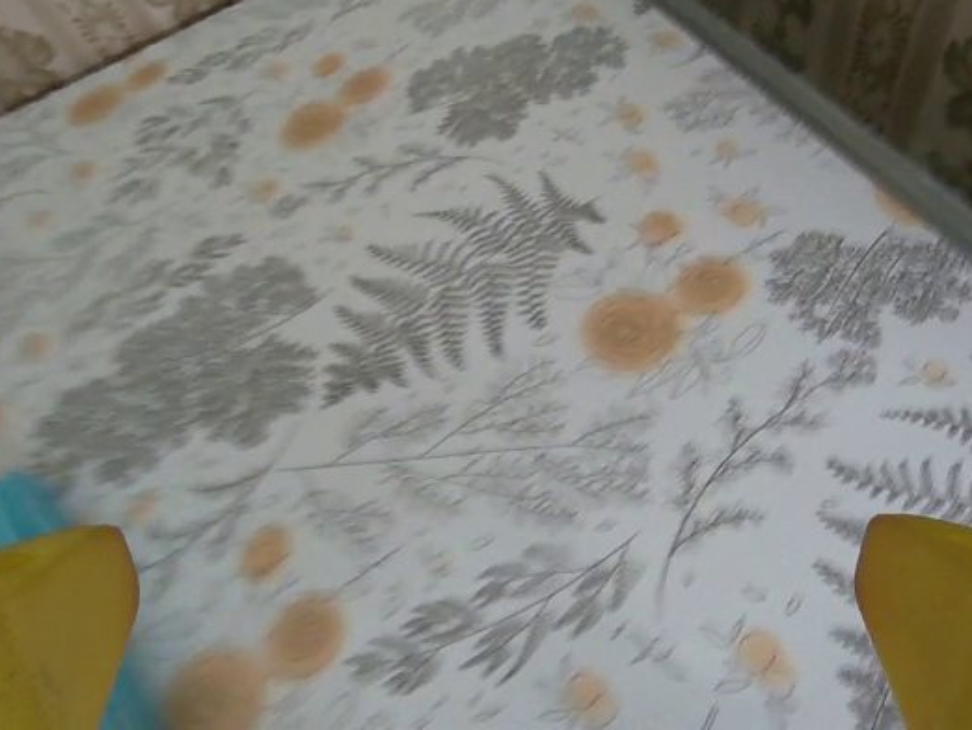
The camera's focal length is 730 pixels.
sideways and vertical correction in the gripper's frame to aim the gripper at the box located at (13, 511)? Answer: left by 19.9 cm, down by 14.3 cm
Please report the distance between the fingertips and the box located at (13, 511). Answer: 29.6 cm
